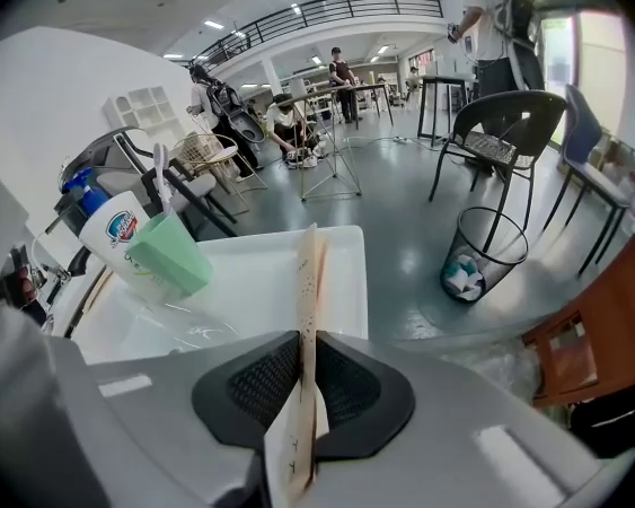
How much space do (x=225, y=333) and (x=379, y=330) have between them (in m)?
0.55

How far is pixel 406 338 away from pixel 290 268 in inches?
21.56

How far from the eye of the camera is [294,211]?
3.770ft

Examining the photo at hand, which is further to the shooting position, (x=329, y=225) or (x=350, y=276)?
(x=329, y=225)

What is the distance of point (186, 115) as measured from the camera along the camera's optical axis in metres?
1.93

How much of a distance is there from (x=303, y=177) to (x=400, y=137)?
1402 mm

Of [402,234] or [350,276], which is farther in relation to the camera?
[402,234]

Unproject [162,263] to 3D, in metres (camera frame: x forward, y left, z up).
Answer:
(0.138, 0.161, -0.011)

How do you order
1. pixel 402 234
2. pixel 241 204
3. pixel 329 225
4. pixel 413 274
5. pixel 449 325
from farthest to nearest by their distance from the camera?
pixel 241 204 > pixel 329 225 > pixel 402 234 > pixel 413 274 > pixel 449 325

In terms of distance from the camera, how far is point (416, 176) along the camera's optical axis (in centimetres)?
111.1

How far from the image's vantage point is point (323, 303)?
14.3 cm

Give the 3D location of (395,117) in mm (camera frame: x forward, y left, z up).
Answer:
(2637, -1572, 2662)

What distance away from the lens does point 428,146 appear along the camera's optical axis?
1467mm

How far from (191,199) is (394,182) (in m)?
1.25

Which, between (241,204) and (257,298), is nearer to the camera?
(257,298)

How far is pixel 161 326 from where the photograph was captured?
167 millimetres

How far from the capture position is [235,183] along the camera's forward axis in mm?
1858

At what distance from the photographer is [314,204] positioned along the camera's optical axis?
114.9cm

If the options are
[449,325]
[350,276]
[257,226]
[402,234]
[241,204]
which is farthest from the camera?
[241,204]

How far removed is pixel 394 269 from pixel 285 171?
5.152 feet

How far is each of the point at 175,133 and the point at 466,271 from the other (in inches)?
143.78

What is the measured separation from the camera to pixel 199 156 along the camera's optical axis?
124.1cm

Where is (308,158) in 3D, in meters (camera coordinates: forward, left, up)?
(1.657, 0.090, 1.018)
